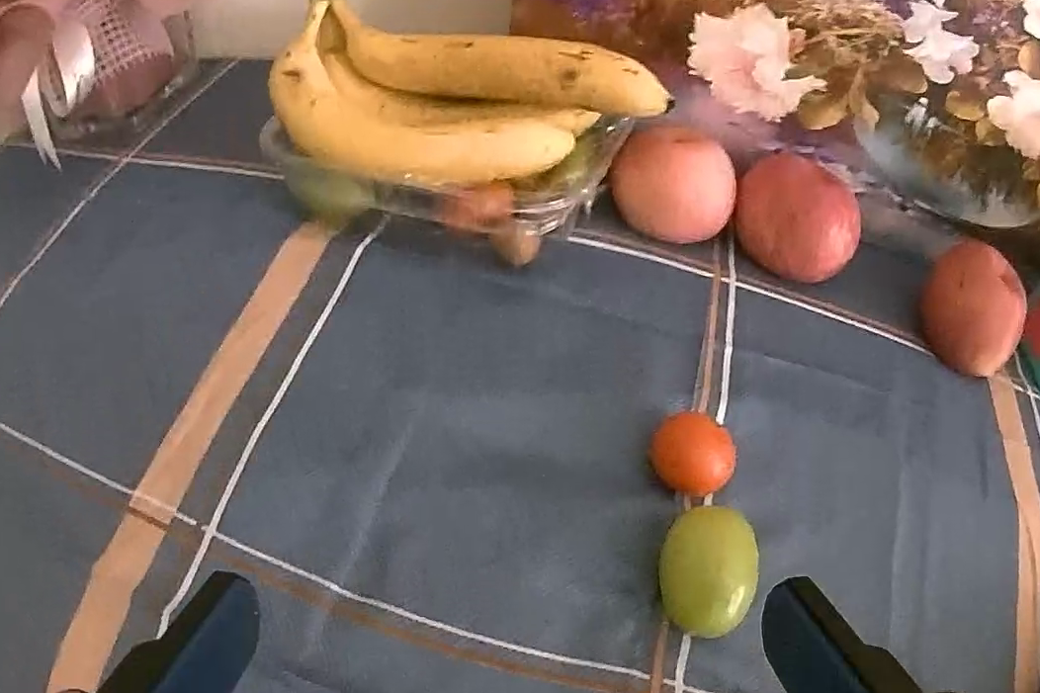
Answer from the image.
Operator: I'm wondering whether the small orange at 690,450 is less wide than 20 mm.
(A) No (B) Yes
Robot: (A)
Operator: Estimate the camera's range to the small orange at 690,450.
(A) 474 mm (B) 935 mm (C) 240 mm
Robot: (C)
